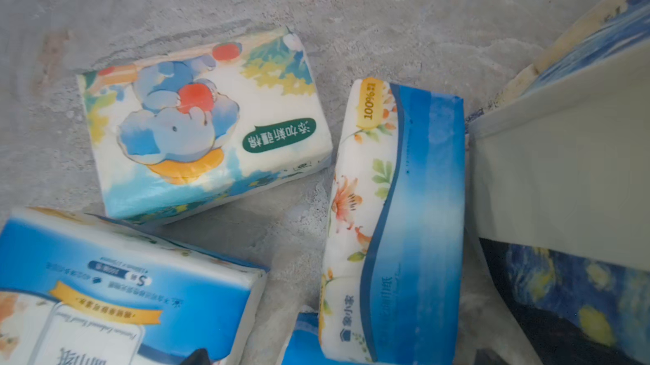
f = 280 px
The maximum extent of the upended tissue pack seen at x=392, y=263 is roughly 13.9 centimetres.
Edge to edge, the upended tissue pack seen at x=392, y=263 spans 7.1 centimetres.
